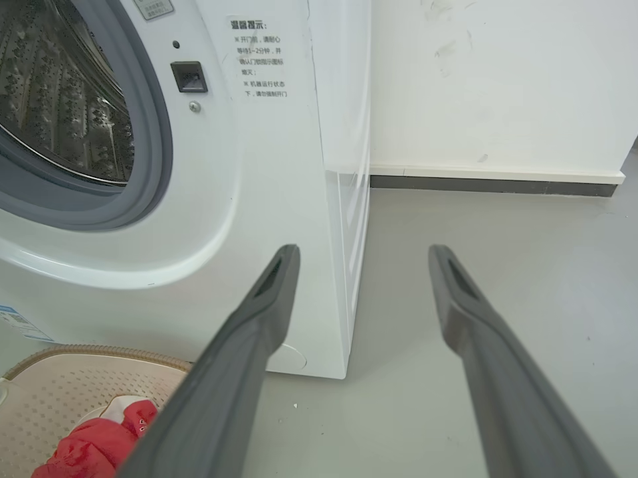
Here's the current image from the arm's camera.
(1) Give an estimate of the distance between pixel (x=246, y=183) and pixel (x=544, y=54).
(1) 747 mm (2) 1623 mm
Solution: (1)
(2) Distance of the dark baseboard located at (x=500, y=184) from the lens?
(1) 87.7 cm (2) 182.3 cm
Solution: (1)
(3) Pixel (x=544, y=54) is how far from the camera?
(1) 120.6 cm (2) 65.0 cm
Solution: (2)
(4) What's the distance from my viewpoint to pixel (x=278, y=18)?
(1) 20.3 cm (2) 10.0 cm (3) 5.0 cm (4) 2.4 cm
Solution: (1)
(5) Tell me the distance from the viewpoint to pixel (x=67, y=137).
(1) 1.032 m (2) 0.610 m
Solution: (2)
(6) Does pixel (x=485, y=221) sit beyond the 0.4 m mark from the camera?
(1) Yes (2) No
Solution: (1)
